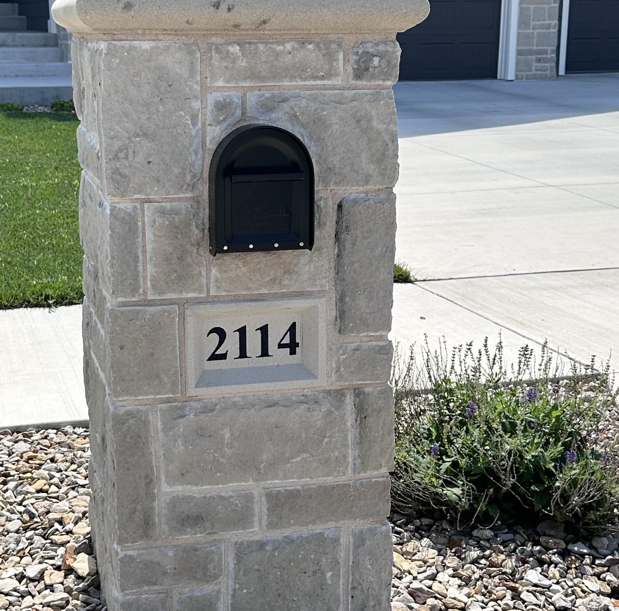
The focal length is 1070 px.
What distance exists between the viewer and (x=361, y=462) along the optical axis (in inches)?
109

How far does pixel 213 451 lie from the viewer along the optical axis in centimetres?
266

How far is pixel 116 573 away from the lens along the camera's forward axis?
271 cm

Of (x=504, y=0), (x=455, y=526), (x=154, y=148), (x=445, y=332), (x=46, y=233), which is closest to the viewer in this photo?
(x=154, y=148)

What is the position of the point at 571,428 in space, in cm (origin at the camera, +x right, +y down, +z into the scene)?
(90, 42, 370)

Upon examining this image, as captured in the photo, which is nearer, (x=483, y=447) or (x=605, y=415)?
(x=483, y=447)

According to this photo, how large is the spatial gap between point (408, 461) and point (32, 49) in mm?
12987

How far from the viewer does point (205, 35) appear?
2378 mm

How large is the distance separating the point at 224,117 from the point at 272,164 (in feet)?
0.50

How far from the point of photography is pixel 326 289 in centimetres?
262

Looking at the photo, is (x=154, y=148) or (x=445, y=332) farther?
(x=445, y=332)

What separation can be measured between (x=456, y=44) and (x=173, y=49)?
1618cm

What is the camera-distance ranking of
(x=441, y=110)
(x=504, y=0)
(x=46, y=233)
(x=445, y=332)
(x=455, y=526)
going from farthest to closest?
1. (x=504, y=0)
2. (x=441, y=110)
3. (x=46, y=233)
4. (x=445, y=332)
5. (x=455, y=526)

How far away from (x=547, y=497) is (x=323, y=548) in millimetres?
1044

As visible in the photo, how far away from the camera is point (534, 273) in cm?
659

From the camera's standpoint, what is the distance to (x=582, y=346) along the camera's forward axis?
5.20 m

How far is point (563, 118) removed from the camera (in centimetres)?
1354

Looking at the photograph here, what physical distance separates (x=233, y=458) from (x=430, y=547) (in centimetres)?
109

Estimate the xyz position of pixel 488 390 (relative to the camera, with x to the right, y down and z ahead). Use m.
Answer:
(0.68, 0.32, 4.09)

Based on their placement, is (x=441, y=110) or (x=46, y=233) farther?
(x=441, y=110)

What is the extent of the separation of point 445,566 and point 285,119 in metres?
1.63

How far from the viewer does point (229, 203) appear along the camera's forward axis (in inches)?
95.8

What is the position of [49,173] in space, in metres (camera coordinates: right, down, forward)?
(-2.22, -1.13, 9.07)
